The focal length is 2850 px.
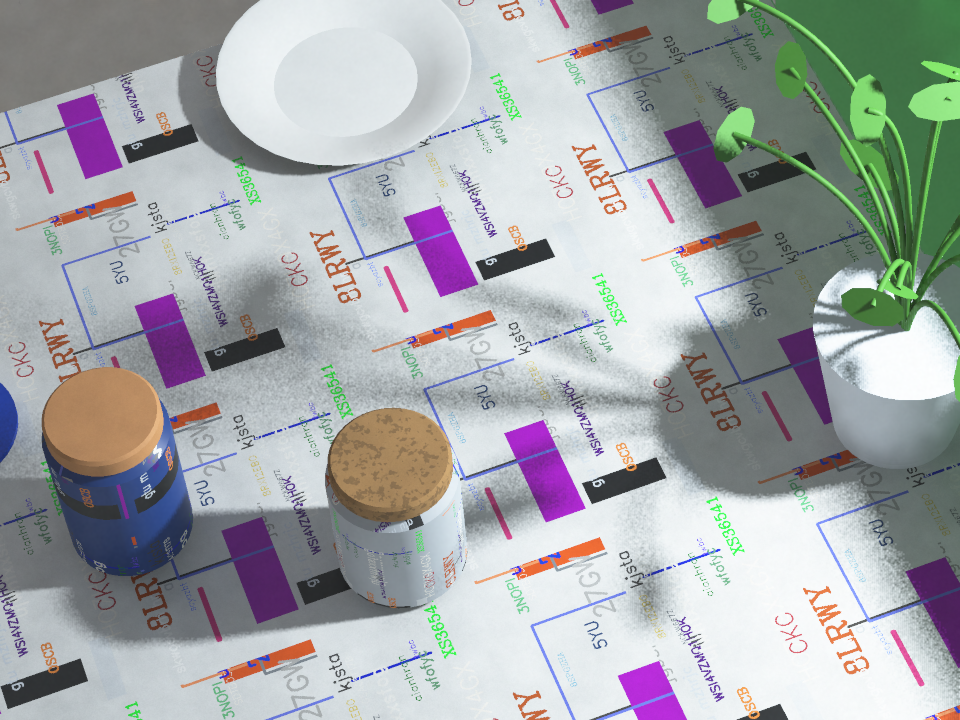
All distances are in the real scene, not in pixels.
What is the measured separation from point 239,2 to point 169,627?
1341 millimetres

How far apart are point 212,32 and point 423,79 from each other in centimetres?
100.2

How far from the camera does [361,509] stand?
1.68 metres

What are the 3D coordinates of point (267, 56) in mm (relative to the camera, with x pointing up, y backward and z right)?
(215, -2024, -151)

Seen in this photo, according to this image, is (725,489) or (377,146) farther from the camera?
(377,146)

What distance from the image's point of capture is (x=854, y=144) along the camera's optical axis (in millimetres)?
1703

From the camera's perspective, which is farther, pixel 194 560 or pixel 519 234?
pixel 519 234

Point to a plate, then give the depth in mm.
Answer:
[342,76], 2015 mm

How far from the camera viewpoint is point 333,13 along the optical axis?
2043 mm

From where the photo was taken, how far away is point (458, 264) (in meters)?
1.92

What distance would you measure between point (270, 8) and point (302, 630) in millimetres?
503

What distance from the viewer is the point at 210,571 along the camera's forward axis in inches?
70.39

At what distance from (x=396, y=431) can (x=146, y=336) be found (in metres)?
0.26

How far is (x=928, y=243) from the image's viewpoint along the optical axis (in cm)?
209.4

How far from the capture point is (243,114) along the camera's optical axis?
1982 millimetres

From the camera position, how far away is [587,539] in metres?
1.79

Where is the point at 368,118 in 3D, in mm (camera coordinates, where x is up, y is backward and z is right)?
(168, -1991, -78)

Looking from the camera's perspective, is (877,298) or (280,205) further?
(280,205)
